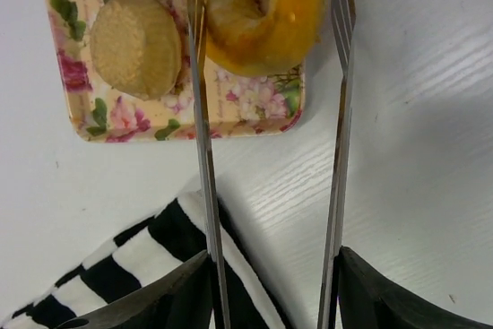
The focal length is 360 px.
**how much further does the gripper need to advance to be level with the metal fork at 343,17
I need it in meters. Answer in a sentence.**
The approach-axis offset between the TCP and the metal fork at 343,17 is 0.139 meters.

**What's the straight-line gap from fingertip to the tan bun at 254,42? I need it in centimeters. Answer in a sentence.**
The separation between the fingertips and the tan bun at 254,42 measures 11.8 centimeters.

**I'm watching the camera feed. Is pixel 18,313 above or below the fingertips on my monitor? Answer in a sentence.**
Pixel 18,313 appears below the fingertips in the image.

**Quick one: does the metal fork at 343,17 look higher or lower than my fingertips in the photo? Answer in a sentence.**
In the photo, the metal fork at 343,17 appears higher than the fingertips.

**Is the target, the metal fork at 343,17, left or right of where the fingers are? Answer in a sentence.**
The metal fork at 343,17 is positioned to the gripper's right.

